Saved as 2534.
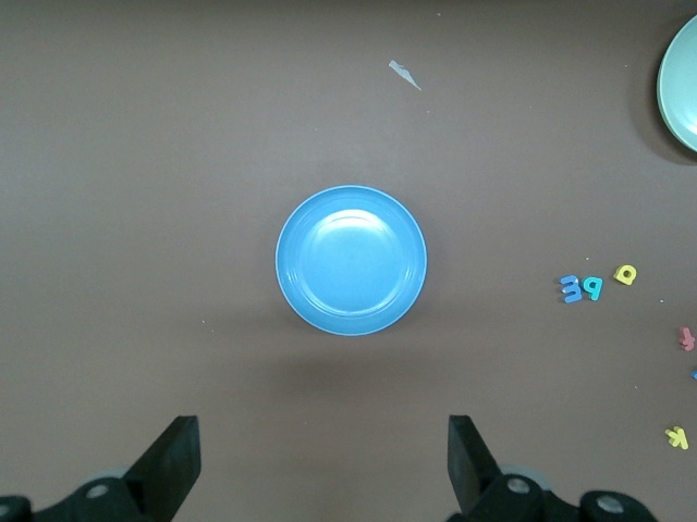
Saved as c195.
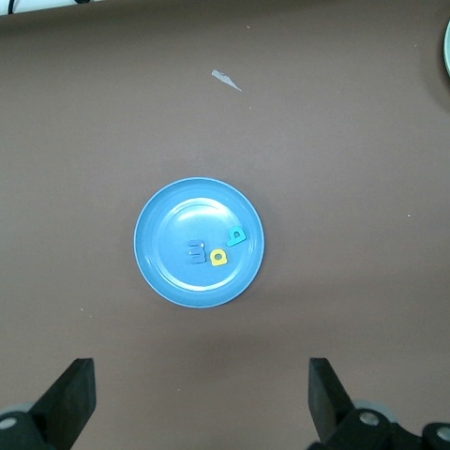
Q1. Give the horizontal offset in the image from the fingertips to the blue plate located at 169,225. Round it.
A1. 0.08 meters left

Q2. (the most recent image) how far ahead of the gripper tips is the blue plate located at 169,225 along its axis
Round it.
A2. approx. 0.40 meters

